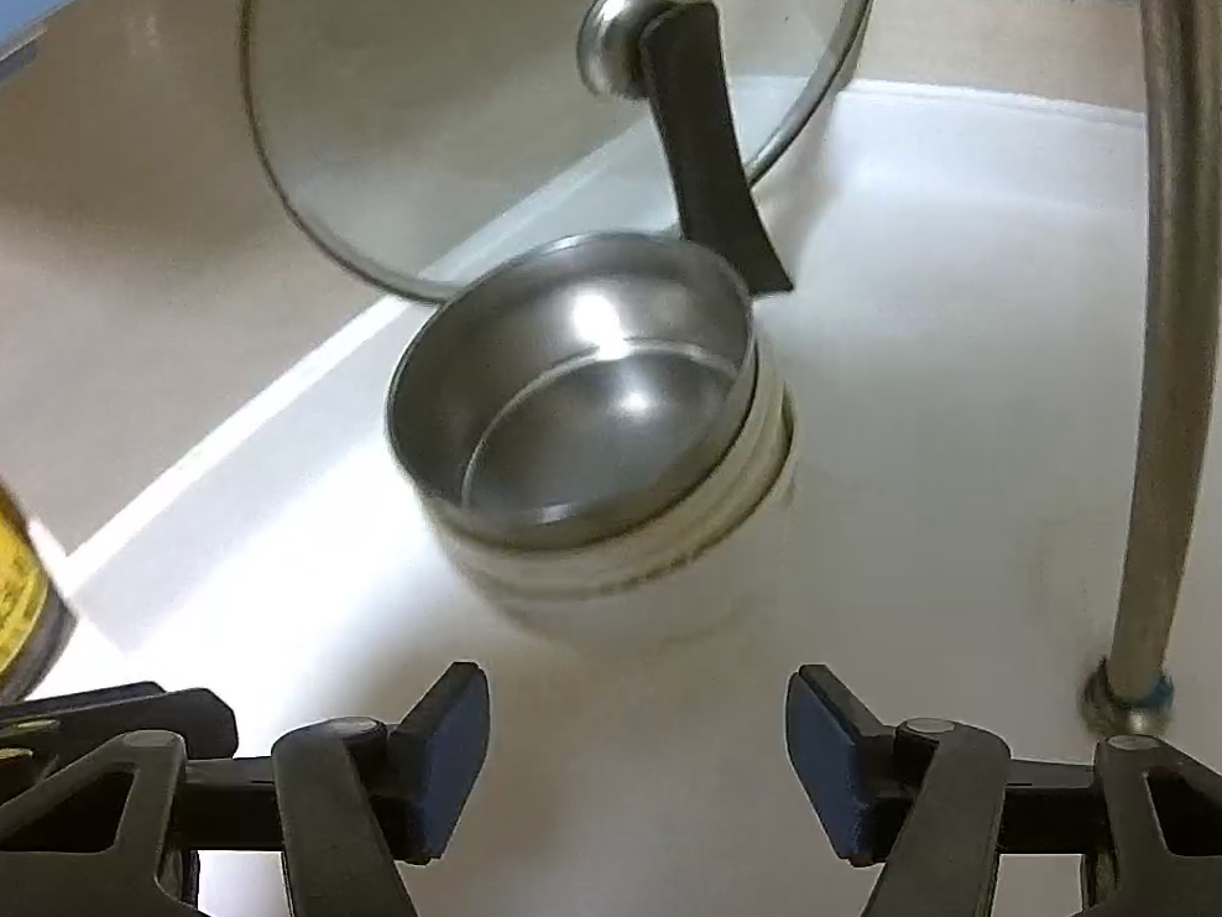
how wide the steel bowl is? 11.2 centimeters
